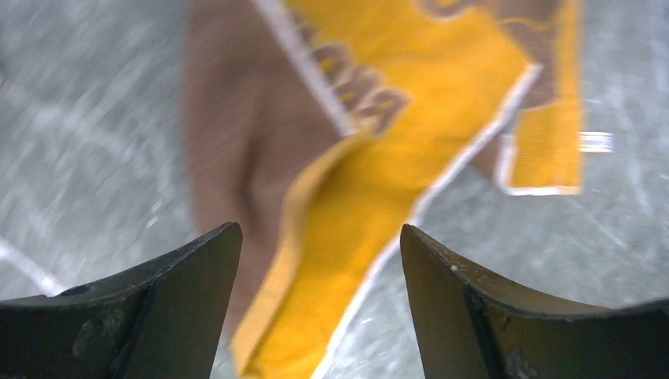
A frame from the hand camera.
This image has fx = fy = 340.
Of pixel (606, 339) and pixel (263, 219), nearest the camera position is pixel (606, 339).
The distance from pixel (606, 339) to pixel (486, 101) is 0.216 m.
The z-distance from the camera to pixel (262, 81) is 0.228 m.
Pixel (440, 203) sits 0.248 m from the camera.
